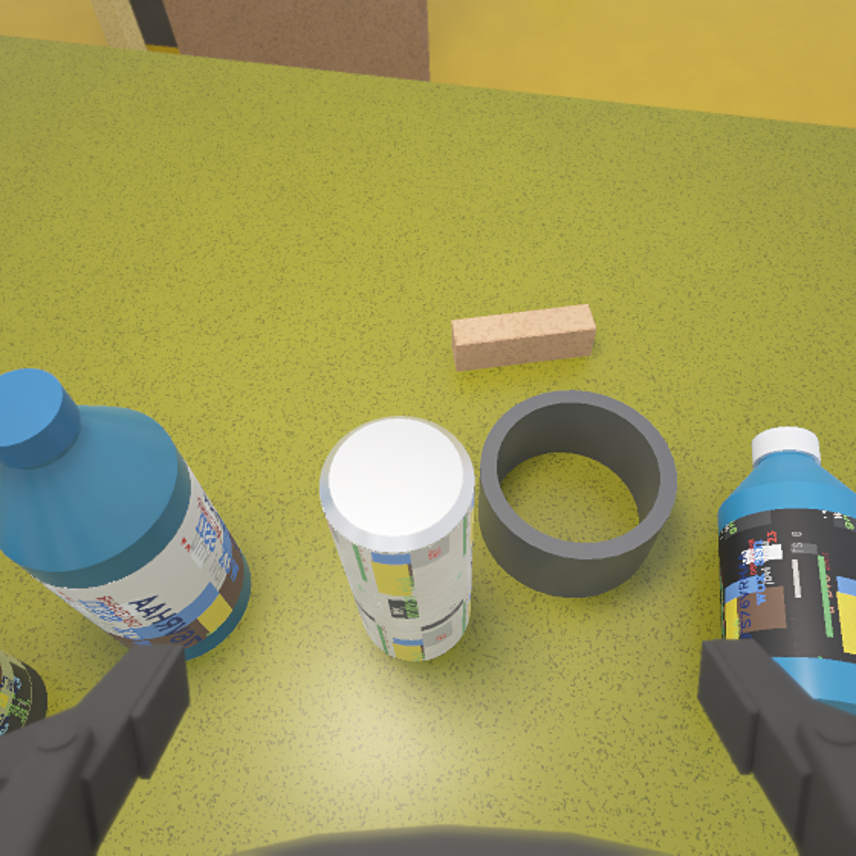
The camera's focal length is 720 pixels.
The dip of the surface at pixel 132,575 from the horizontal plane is 89 deg.
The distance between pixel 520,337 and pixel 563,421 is 0.065 m.
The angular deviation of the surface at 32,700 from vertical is 1 deg.
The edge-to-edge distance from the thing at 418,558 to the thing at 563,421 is 0.020 m.
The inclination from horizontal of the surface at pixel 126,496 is 56 deg.
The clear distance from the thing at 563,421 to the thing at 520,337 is 0.056 m.
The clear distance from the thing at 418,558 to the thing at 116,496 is 0.057 m.
